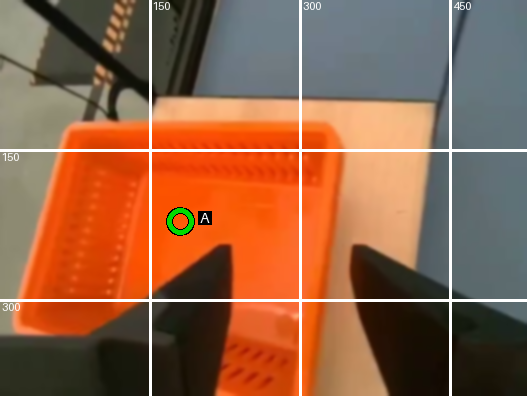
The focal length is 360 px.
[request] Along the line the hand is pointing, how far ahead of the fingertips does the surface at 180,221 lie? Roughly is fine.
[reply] Looks like 5in.
